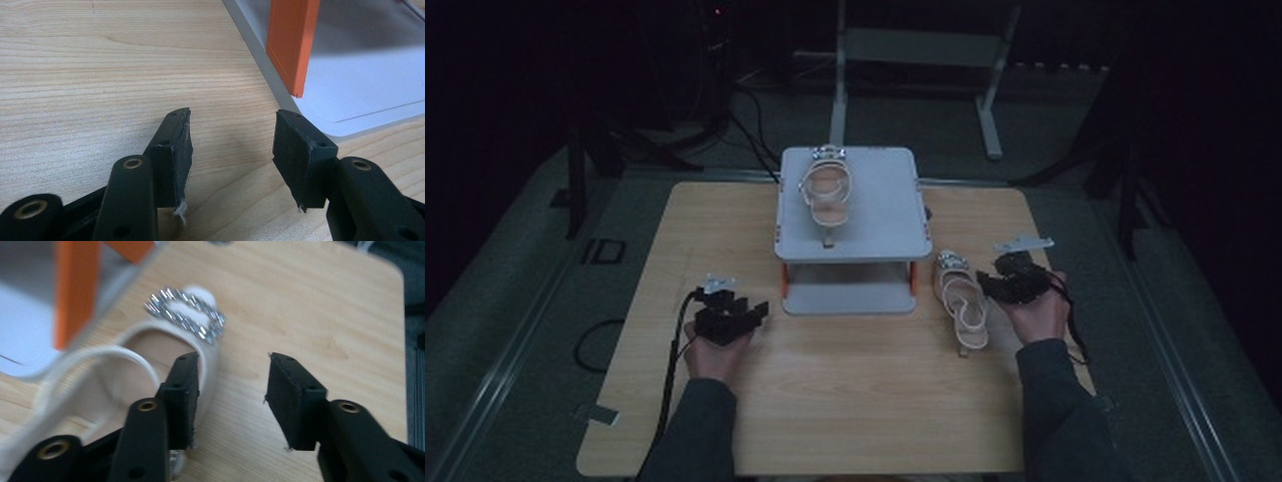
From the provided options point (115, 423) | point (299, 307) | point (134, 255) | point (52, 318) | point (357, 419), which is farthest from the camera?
point (299, 307)

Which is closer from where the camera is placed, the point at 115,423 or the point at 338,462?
the point at 338,462

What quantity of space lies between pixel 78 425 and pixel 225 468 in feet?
0.362

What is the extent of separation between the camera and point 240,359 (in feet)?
0.653

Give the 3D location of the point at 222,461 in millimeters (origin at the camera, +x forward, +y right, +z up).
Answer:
(159, 7, -73)

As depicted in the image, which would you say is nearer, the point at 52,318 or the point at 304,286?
the point at 52,318

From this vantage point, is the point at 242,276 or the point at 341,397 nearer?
the point at 341,397

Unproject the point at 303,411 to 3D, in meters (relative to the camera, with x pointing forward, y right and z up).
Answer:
(0.074, 0.031, -0.017)

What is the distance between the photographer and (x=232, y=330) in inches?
8.35

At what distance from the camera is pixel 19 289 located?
0.190 meters

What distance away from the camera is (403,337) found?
0.789 feet

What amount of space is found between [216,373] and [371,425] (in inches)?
5.17

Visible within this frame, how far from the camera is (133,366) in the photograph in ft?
0.587

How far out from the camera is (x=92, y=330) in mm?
188

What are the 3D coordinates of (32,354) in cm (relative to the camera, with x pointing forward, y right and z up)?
(16.7, -13.8, 0.5)

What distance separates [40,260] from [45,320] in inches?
2.85

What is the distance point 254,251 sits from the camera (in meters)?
0.269

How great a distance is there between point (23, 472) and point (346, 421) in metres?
0.082

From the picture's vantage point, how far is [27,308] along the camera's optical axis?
0.183 m

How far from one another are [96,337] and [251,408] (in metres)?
0.145

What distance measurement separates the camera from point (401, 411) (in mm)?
200

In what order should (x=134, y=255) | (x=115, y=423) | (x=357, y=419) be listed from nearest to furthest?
(x=357, y=419) < (x=115, y=423) < (x=134, y=255)

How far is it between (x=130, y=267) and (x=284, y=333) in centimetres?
16.8
